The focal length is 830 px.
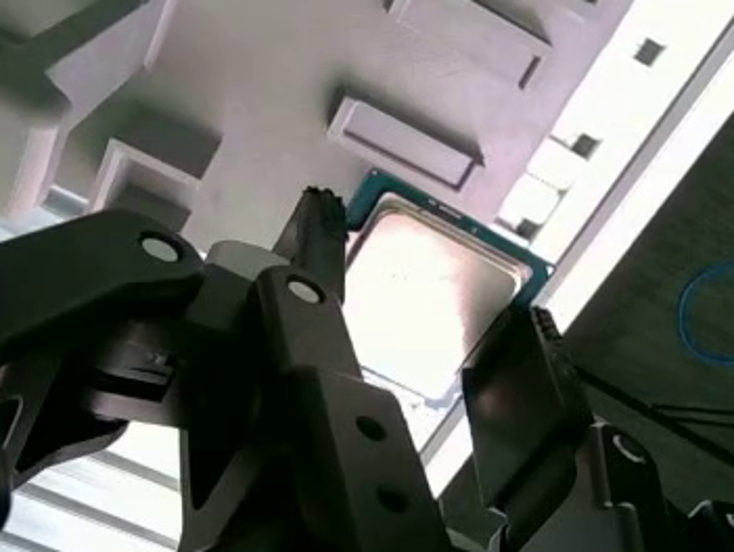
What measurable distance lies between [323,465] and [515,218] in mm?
271

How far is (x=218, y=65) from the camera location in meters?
0.307

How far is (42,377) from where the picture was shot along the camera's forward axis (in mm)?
92

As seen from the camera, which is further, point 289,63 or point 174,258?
point 289,63

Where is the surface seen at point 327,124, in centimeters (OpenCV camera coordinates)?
(-1.5, -5.6, 31.5)

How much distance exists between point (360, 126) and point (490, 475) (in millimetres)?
191

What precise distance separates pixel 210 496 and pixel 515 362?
0.065 m

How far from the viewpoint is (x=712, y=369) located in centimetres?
137.4

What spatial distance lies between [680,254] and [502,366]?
1.225 m

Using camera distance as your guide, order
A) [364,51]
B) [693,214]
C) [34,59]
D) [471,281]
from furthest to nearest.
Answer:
[693,214] → [364,51] → [34,59] → [471,281]

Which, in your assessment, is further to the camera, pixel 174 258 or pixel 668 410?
pixel 668 410

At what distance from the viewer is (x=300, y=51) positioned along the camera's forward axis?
304mm

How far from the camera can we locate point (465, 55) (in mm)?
292

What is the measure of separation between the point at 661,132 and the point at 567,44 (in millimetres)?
54

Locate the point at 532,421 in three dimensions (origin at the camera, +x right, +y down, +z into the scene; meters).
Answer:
(0.027, 0.024, 0.134)

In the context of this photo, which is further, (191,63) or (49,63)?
(191,63)

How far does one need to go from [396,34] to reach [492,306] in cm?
17.6

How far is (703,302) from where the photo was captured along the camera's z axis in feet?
4.329

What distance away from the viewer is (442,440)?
39.3cm

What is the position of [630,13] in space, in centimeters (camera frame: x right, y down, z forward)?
(9.4, -9.3, 30.2)

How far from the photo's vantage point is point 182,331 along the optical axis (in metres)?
0.108

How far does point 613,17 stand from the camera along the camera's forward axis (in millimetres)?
296

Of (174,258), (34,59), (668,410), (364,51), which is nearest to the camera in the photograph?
(174,258)
